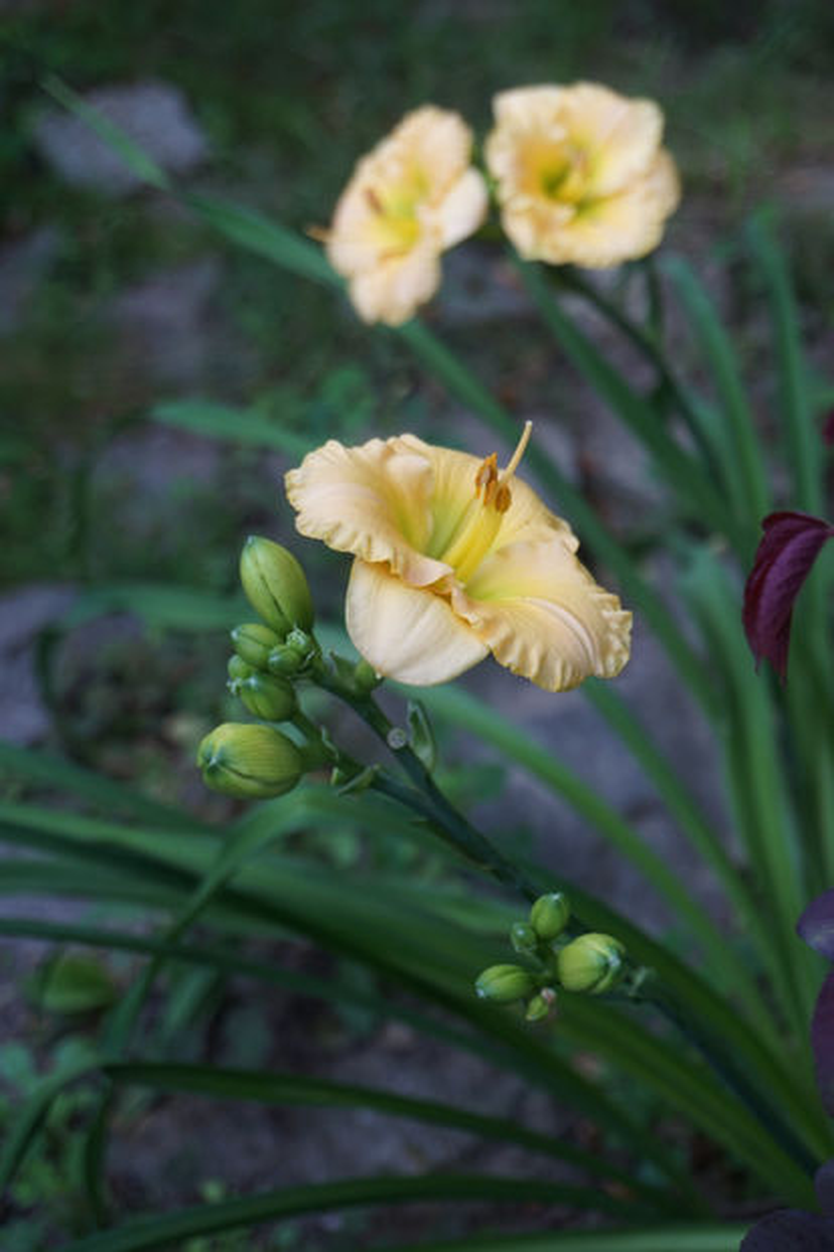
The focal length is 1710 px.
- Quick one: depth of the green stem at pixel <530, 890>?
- 46.8 centimetres
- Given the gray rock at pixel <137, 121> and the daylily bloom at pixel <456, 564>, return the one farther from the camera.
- The gray rock
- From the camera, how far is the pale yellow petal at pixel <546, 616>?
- 45.0 centimetres
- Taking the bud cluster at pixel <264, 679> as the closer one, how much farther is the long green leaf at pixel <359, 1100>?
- 15.5 centimetres
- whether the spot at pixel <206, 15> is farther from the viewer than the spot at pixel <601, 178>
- Yes
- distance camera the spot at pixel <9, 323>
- 144.4 centimetres
